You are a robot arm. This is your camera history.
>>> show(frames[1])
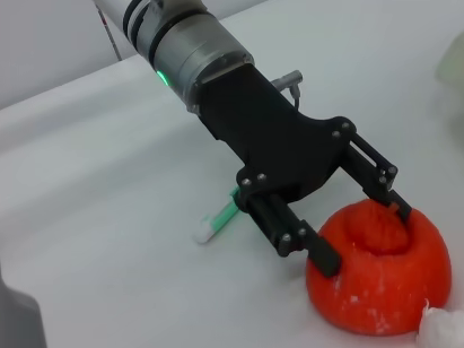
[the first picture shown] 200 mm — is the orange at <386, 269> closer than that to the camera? no
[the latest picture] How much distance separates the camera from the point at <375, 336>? 397 mm
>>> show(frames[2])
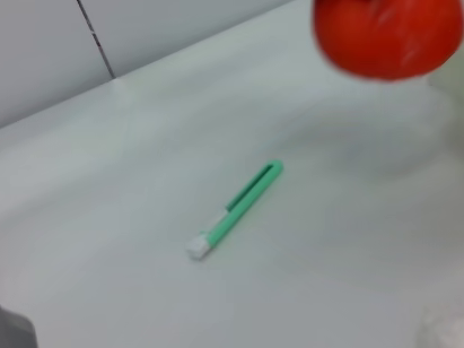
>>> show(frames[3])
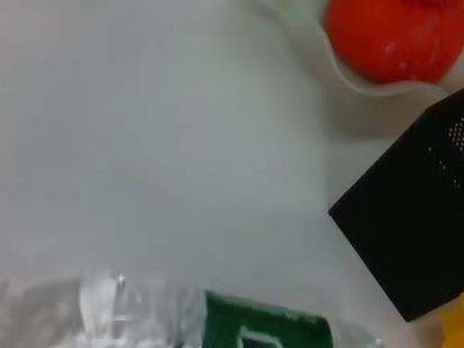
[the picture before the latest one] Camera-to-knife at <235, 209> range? 540 mm
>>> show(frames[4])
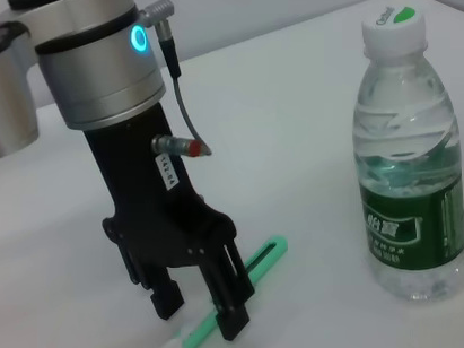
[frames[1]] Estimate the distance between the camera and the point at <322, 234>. 420 mm
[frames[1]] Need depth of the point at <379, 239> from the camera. 395 mm
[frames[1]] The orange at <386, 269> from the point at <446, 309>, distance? 50 mm
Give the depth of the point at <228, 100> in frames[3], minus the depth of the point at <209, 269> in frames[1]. -111 mm
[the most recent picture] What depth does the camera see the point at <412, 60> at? 345 mm
